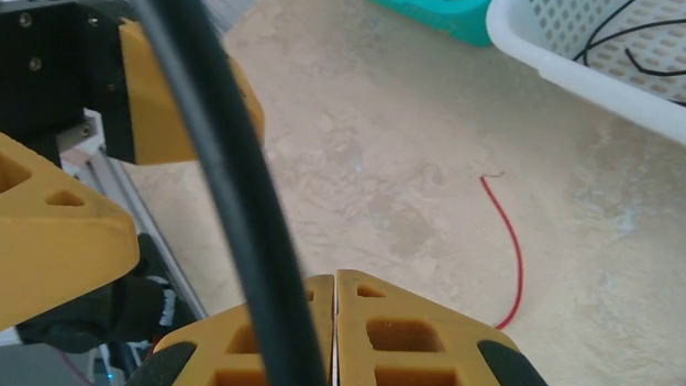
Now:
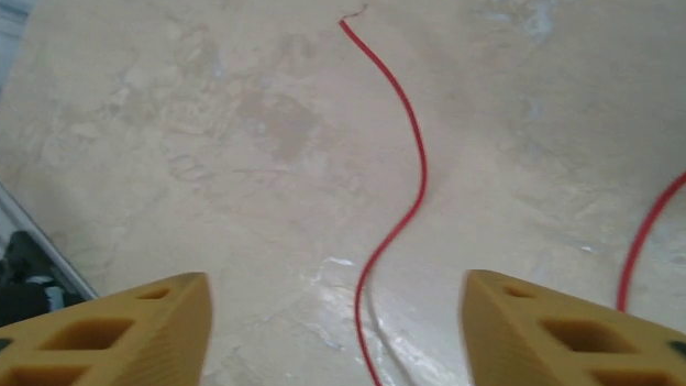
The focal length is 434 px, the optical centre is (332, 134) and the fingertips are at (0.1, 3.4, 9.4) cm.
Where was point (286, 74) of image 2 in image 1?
[416, 190]
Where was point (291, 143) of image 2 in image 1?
[408, 244]
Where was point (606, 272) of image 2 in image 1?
out of view
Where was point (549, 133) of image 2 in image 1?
[617, 304]
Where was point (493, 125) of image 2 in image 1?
[574, 284]
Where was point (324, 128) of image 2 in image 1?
[439, 241]
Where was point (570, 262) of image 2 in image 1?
out of view
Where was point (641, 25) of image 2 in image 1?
out of view
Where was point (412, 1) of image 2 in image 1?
[530, 173]
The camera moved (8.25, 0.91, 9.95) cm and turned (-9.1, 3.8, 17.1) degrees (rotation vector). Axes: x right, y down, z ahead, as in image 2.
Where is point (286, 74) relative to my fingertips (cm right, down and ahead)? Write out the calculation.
In image 1: (416, 190)
Lens distortion: small
With the camera's turn undone = (416, 190) rotated by (9.1, -3.8, -17.1) degrees = (389, 99)
Shift in x = 389 - 286 = 103 px
Pixels from centre = 389 - 332 = 57 px
Depth = (focal length × move right - pixels from centre × move ahead) / shift = (434 × 8.25 - 57 × 9.95) / 103 = (3580.5 - 567.15) / 103 = 3013.35 / 103 = 29.3 cm
Right of the camera = (x - centre x) × depth / focal length = (286 - 332) × 29.3 / 434 = -3.1 cm
Down from the camera = (y - centre y) × depth / focal length = (74 - 134) × 29.3 / 434 = -4.1 cm
Offset = (right, down, depth) - fingertips = (-3.1, -4.1, 29.3) - (0.1, 3.4, 9.4) = (-3.2, -7.5, 19.9) cm
Is that point where the fingertips would close? no
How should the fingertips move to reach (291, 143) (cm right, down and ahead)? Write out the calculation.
In image 1: (408, 244)
Lens distortion: small
With the camera's turn undone = (408, 244) rotated by (9.1, -3.8, -17.1) degrees = (395, 151)
Shift in x = 395 - 291 = 104 px
Pixels from centre = 395 - 332 = 63 px
Depth = (focal length × move right - pixels from centre × move ahead) / shift = (434 × 8.25 - 63 × 9.95) / 104 = (3580.5 - 626.85) / 104 = 2953.65 / 104 = 28.4 cm
Right of the camera = (x - centre x) × depth / focal length = (291 - 332) × 28.4 / 434 = -2.7 cm
Down from the camera = (y - centre y) × depth / focal length = (143 - 134) × 28.4 / 434 = 0.6 cm
Offset = (right, down, depth) - fingertips = (-2.7, 0.6, 28.4) - (0.1, 3.4, 9.4) = (-2.8, -2.8, 19.0) cm
Is that point where the fingertips would close? no
